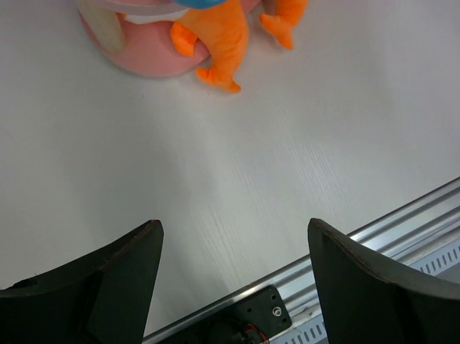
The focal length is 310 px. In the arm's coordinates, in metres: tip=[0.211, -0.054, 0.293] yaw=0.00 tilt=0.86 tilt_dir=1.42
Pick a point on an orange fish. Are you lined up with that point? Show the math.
Orange fish: at (220, 25)
Spot straight below the gripper: (202, 197)
Gap right in the picture ≈ 0.016 m
Gap up in the picture ≈ 0.199 m
Picture right, in the arm's axes = (cos(yaw), sin(yaw)) = (cos(0.00), sin(0.00)) = (1.000, 0.000)
Picture up, in the arm's axes = (-sin(yaw), cos(yaw)) = (0.000, 1.000)
Move = gap right × picture right + gap up × picture up = 0.016 × (1.000, 0.000) + 0.199 × (0.000, 1.000) = (0.016, 0.199) m
Goal = tip + move = (0.211, -0.054) + (0.016, 0.199) = (0.227, 0.145) m
Distance to move = √(0.016² + 0.199²) = 0.200 m
Lined up (within 0.02 m)? 0.200 ≥ 0.02, so no
